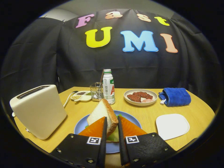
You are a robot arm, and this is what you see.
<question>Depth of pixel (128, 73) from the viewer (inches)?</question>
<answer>28.2 in.</answer>
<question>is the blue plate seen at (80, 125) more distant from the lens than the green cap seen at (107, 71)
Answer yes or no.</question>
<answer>No.</answer>
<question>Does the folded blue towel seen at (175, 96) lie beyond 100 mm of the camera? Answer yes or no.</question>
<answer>Yes.</answer>
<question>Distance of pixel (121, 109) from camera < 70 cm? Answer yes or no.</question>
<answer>Yes.</answer>
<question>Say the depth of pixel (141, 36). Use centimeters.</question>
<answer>59.7 cm.</answer>
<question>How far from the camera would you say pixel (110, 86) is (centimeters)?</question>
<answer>38.6 cm.</answer>
